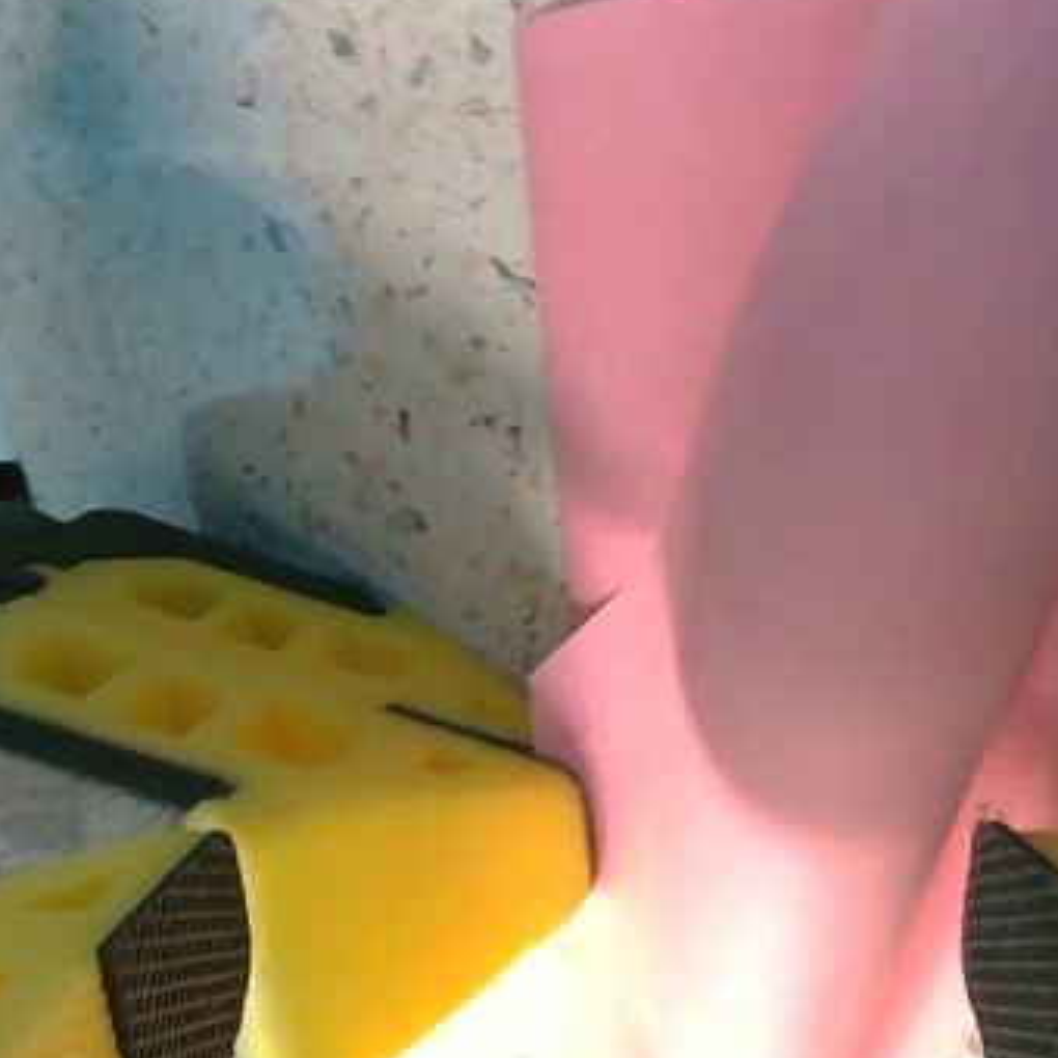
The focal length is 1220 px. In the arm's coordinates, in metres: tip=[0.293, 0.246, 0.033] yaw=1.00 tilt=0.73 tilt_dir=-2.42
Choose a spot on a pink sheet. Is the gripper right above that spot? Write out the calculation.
Pink sheet: at (953, 241)
Spot straight below the gripper: (748, 786)
Offset right in the picture ≈ 0.015 m
Offset up in the picture ≈ 0.049 m
Picture right, in the arm's axes = (cos(yaw), sin(yaw)) = (cos(1.00), sin(1.00)) = (0.540, 0.841)
Picture up, in the arm's axes = (-sin(yaw), cos(yaw)) = (-0.841, 0.540)
Move = offset right · picture right + offset up · picture up = 0.015 · (0.540, 0.841) + 0.049 · (-0.841, 0.540) = (-0.033, 0.039) m
Goal = tip + move = (0.293, 0.246) + (-0.033, 0.039) = (0.260, 0.285) m
Length of the move = √((-0.033)² + 0.039²) = 0.051 m
Lined up (within 0.02 m)? 0.051 ≥ 0.02, so no
